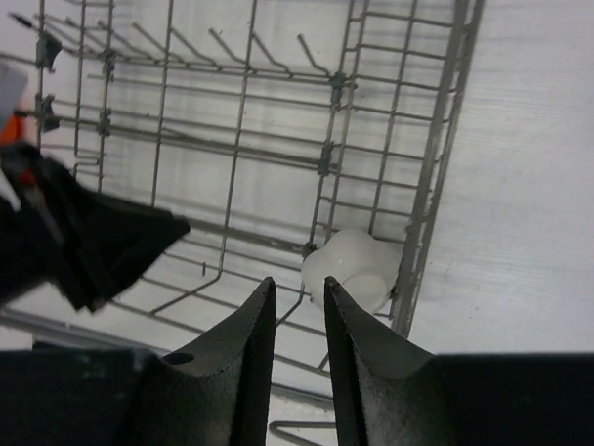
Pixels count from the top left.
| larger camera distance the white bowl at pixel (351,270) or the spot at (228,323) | the white bowl at pixel (351,270) |
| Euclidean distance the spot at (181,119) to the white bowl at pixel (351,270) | 31.1 cm |
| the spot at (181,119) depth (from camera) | 51.0 cm |
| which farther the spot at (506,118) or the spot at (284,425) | the spot at (284,425) |
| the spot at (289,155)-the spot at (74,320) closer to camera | the spot at (289,155) |
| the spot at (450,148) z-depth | 40.6 cm |
